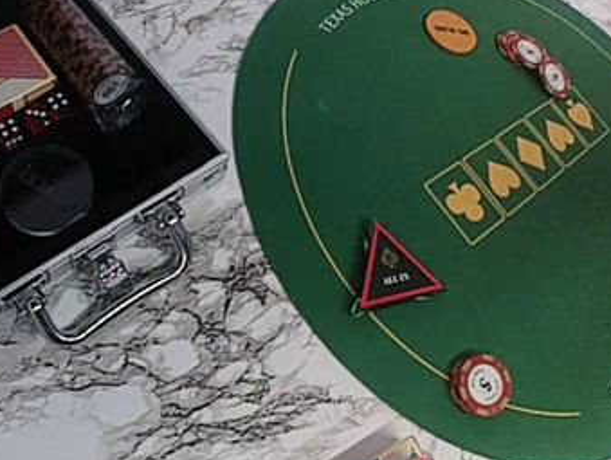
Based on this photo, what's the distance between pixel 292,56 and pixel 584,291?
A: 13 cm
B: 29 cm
B
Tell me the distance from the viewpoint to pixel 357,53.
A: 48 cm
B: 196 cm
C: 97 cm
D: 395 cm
A
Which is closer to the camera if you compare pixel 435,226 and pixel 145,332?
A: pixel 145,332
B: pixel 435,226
A
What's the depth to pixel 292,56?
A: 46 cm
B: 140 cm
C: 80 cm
A
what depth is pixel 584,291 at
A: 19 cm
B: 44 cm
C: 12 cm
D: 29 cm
B
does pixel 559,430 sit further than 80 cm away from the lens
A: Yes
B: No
B
